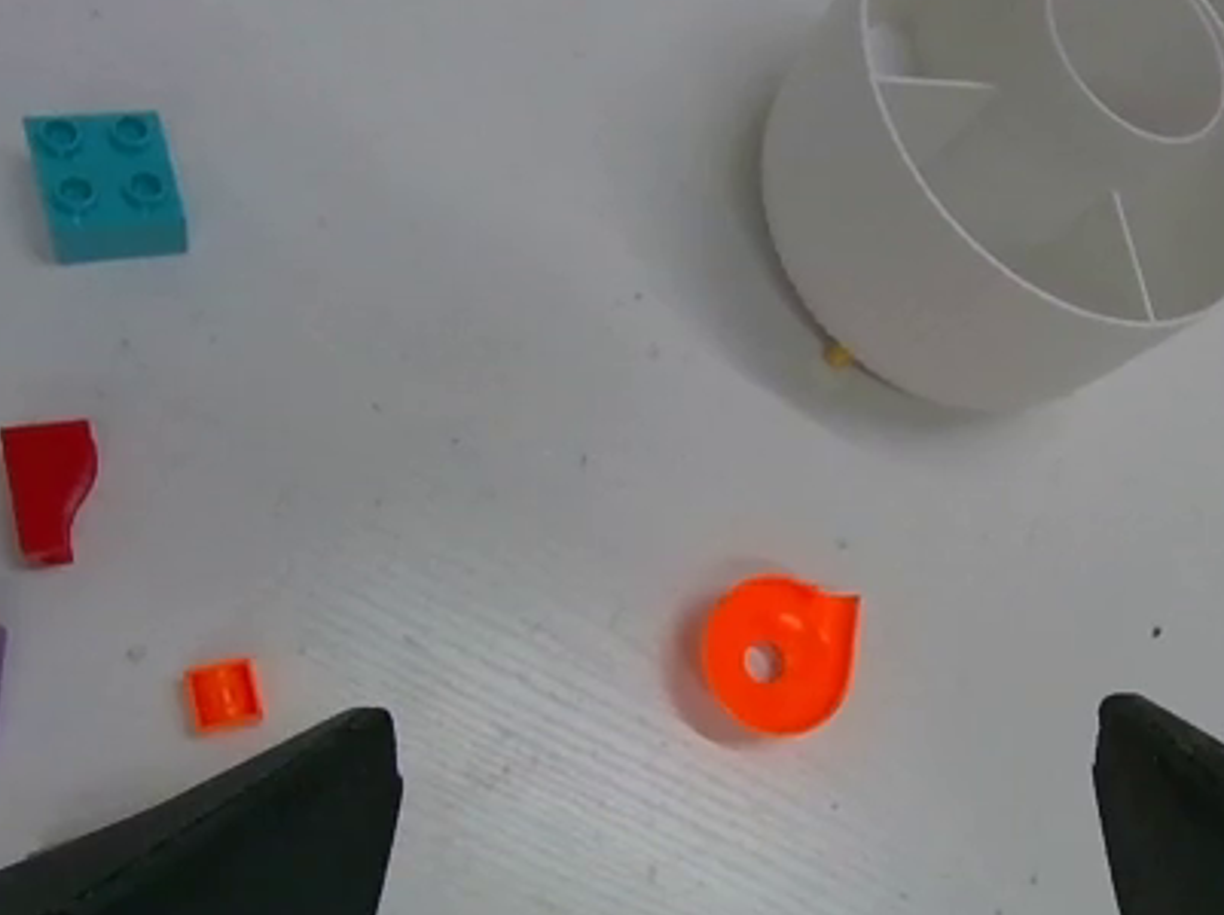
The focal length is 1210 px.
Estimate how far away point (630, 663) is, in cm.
35.0
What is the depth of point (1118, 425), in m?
0.454
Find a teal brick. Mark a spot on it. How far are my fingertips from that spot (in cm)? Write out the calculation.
Where the fingertips would meet: at (745, 726), depth ≈ 14.9 cm
Teal brick: at (105, 181), depth ≈ 30.2 cm
Forward = object depth − fingertip depth = 30.2 − 14.9 = 15.3 cm
Right of the fingertips ≈ -16.8 cm
Down from the fingertips ≈ -11.8 cm
Distance = √(forward² + right² + down²) = √(15.3² + (-16.8)² + (-11.8)²) = 25.6 cm
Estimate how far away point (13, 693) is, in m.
0.284
